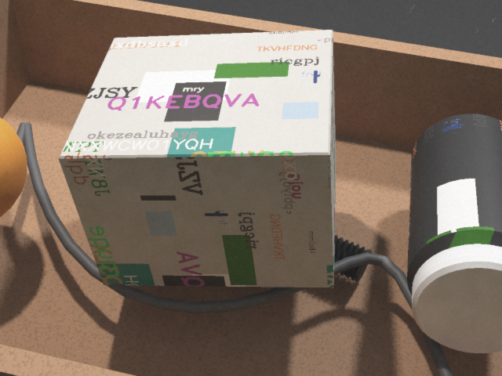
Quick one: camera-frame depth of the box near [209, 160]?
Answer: The box near [209, 160] is at a depth of 29 cm.
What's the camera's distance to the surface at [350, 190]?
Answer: The surface at [350, 190] is at a depth of 44 cm.
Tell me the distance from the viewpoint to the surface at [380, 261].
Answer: The camera sees the surface at [380, 261] at a depth of 37 cm.
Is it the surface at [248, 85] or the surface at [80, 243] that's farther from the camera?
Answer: As for the surface at [248, 85] and the surface at [80, 243], the farther away is the surface at [80, 243].
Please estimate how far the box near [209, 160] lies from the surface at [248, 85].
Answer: Going straight from the box near [209, 160] to the surface at [248, 85] covers 5 cm.
